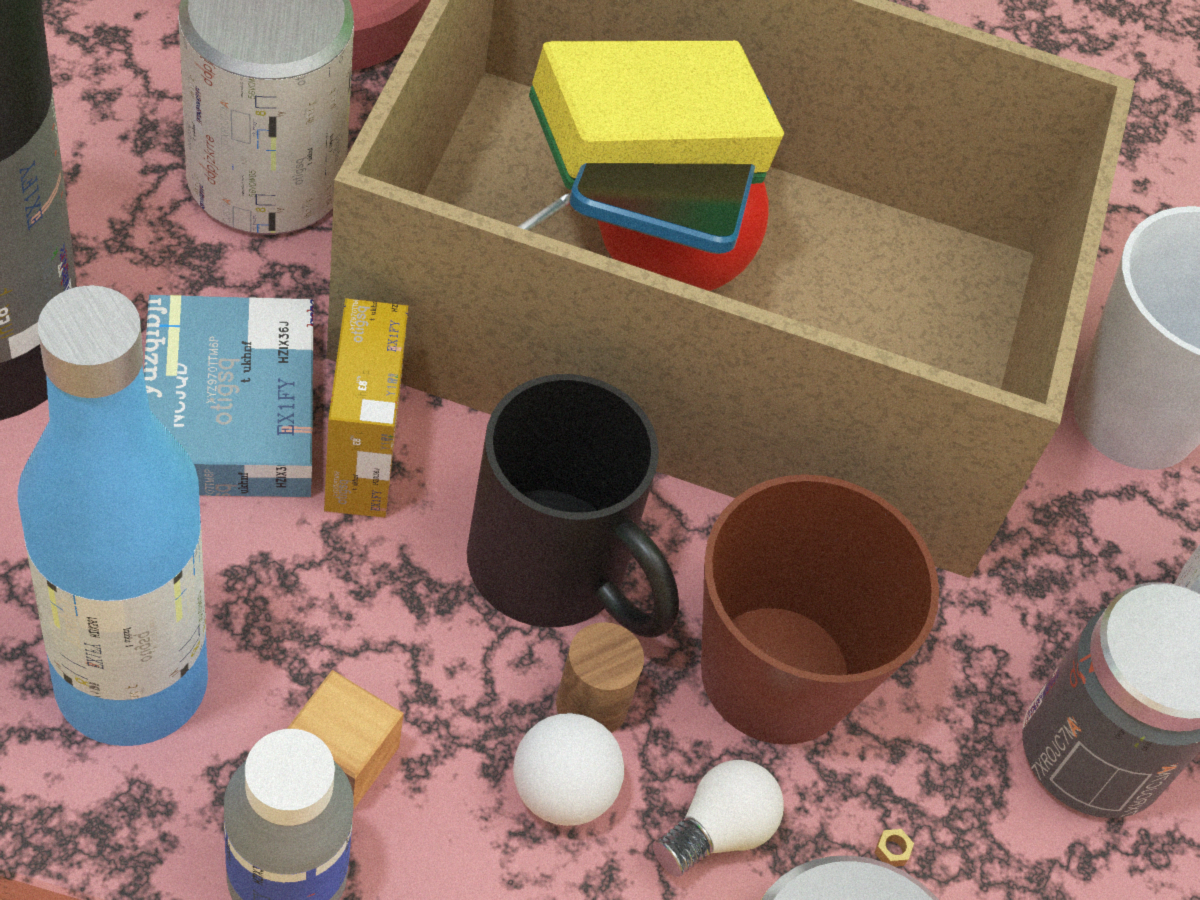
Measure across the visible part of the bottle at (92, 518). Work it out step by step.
Real size: about 5.8 cm
Edges: (23, 531), (198, 499)
Size in pixels = sqrt((198 - 23)^2 + (531 - 499)^2) = 178 px
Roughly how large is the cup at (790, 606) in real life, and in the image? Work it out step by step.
Real size: about 10.5 cm
Edges: (704, 685), (897, 510)
Size in pixels = sqrt((897 - 704)^2 + (685 - 510)^2) = 261 px
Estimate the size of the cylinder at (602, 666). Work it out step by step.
Real size: about 3.8 cm
Edges: (586, 716), (616, 625)
Size in pixels = sqrt((616 - 586)^2 + (716 - 625)^2) = 96 px
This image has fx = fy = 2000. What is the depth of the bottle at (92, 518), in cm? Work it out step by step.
Depth = focal length * real size / size in pixels = 2000 * 5.8 / 178 = 65.2 cm
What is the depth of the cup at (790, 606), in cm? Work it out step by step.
Depth = focal length * real size / size in pixels = 2000 * 10.5 / 261 = 80.5 cm
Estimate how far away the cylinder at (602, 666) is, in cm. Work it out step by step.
Depth = focal length * real size / size in pixels = 2000 * 3.8 / 96 = 79.2 cm
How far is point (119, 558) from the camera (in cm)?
66.1
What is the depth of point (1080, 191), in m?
0.89
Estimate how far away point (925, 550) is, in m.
0.78
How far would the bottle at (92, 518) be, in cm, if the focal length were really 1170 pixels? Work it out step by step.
Depth = focal length * real size / size in pixels = 1170 * 5.8 / 178 = 38.1 cm
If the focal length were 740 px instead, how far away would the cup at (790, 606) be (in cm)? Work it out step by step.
Depth = focal length * real size / size in pixels = 740 * 10.5 / 261 = 29.8 cm
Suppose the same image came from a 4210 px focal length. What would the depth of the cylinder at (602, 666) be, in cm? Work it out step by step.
Depth = focal length * real size / size in pixels = 4210 * 3.8 / 96 = 166.6 cm
